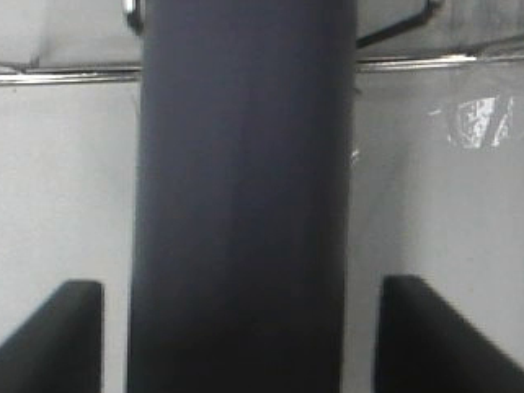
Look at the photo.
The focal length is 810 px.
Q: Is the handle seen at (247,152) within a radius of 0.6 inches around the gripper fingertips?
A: no
